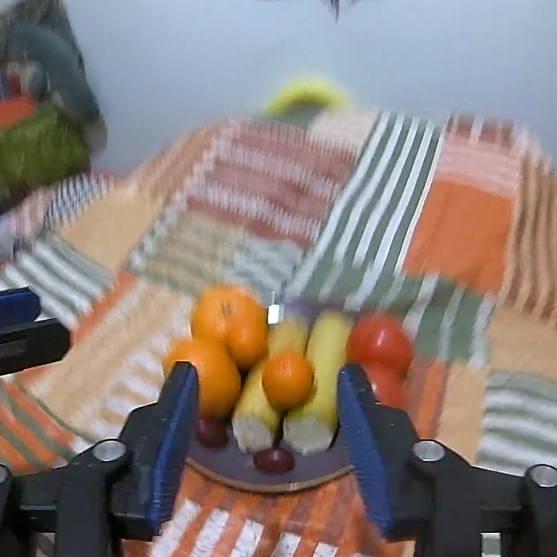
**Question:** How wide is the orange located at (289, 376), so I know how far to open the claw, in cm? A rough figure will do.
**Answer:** 3 cm

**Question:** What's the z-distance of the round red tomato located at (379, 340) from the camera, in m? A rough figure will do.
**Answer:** 0.28 m

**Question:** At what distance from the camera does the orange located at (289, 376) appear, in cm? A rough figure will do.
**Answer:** 25 cm

